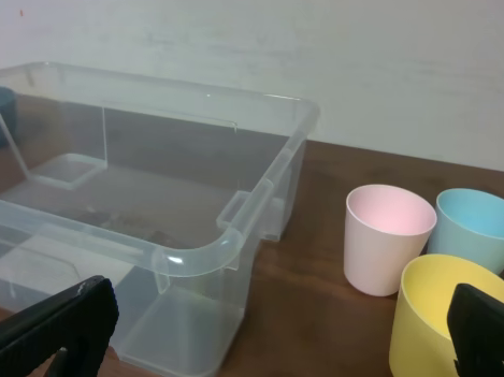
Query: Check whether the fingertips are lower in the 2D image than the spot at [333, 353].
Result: No.
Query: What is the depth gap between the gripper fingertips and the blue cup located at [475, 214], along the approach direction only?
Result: 8.7 inches ahead.
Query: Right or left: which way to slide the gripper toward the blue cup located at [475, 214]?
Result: right
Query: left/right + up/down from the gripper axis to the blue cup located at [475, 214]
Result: Move the gripper 7.5 inches right and 3.8 inches down.
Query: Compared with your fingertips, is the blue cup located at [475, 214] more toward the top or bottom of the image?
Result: The blue cup located at [475, 214] is nearer the top of the image than the fingertips.
